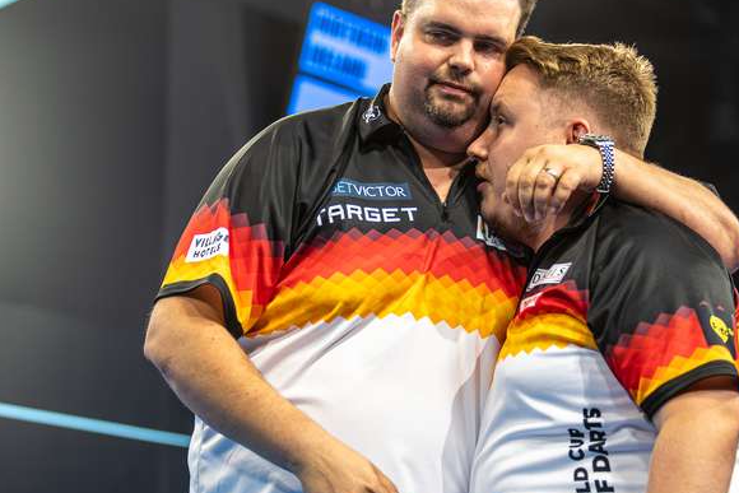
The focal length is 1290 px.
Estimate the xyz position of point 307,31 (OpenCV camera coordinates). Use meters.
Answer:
(-0.20, -0.71, 4.28)

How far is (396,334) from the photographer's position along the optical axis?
2.14 metres

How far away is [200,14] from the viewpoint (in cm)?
395

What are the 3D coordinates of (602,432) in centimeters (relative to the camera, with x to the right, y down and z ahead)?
(34, 27, 186)

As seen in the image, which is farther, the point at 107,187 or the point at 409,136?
the point at 107,187

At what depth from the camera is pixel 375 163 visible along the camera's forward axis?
7.71 feet

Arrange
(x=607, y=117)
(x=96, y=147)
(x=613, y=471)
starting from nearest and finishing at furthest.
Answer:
(x=613, y=471), (x=607, y=117), (x=96, y=147)

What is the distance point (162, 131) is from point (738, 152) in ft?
18.0

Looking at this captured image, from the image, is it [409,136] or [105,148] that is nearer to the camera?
[409,136]

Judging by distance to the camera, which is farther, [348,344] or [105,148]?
[105,148]

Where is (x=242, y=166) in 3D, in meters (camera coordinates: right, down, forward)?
(-0.22, -0.14, 2.24)

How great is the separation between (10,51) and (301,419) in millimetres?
1890

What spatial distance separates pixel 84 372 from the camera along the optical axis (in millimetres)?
3544

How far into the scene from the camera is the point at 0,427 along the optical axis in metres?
3.32

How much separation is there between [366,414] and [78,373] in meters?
1.63

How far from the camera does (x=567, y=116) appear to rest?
2167mm

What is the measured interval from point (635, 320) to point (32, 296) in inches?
80.4

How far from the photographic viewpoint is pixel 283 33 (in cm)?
421

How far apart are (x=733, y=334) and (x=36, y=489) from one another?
2133 mm

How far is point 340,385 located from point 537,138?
532mm

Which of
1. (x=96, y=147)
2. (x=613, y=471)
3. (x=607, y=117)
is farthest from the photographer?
(x=96, y=147)

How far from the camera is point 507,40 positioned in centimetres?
237

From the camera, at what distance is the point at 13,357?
338 cm
